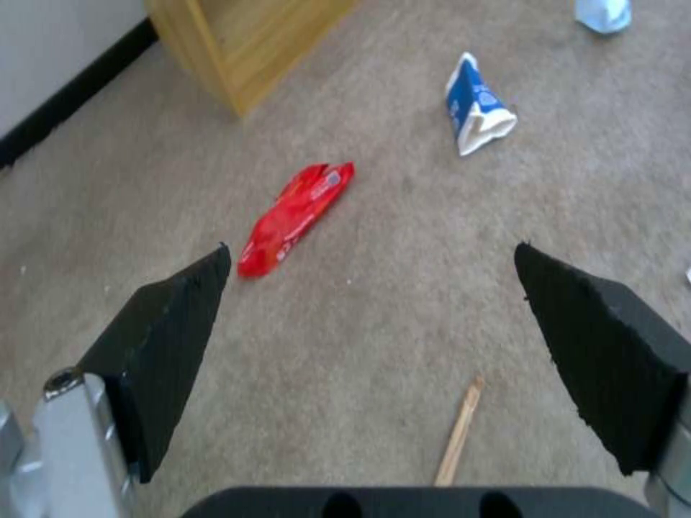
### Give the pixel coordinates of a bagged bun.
No bagged bun in this image

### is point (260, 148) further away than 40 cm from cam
Yes

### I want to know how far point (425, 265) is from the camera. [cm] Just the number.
46.5

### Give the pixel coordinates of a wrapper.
(295, 216)

